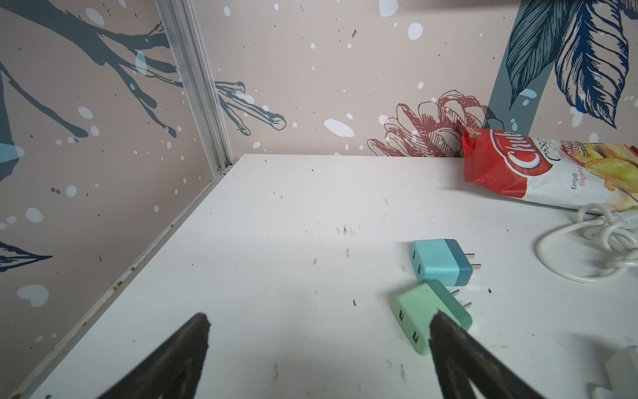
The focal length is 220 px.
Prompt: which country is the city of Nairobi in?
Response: Kenya

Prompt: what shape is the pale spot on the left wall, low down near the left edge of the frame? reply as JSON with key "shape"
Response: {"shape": "heart"}

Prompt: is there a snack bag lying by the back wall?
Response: yes

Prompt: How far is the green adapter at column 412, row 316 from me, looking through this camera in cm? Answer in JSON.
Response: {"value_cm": 18.0}

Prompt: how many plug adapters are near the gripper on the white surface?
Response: two

